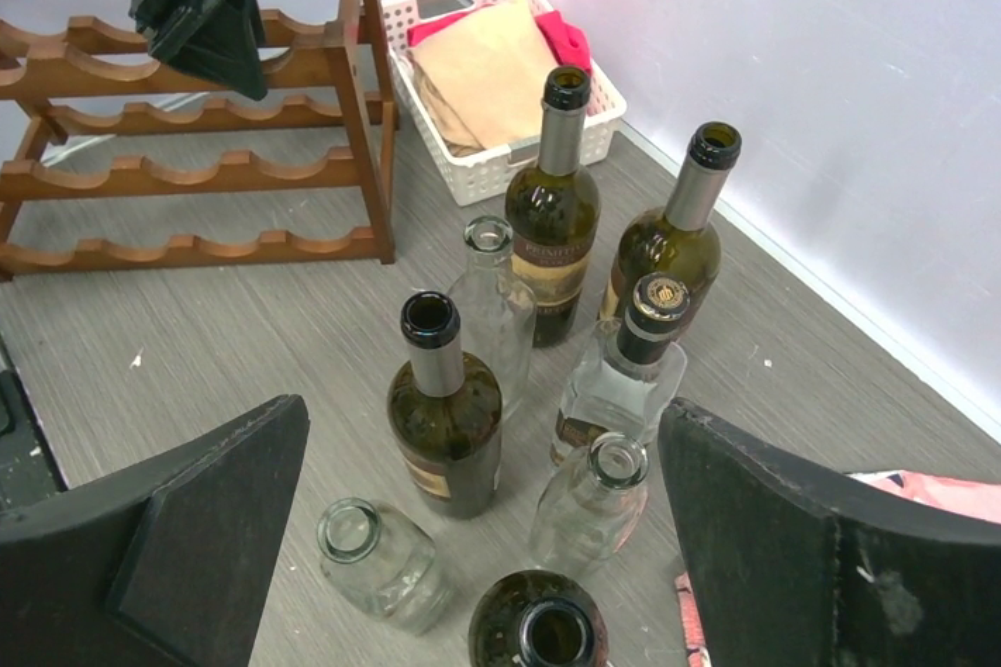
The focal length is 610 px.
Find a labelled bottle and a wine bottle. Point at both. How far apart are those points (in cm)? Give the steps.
Labelled bottle: at (669, 244), depth ≈ 41.7 cm
Wine bottle: at (552, 196), depth ≈ 44.1 cm
Difference across the image ≈ 8.6 cm
Depth difference = 44.1 − 41.7 = 2.4 cm
Distance = √(difference across the image² + depth difference²) = √(8.6² + 2.4²) = 8.9 cm
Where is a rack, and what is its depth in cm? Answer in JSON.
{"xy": [38, 68], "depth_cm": 43.6}
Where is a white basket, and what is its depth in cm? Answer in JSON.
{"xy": [477, 175], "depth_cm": 65.2}
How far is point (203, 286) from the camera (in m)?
0.648
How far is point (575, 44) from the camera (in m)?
0.688
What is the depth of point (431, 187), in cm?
71.3
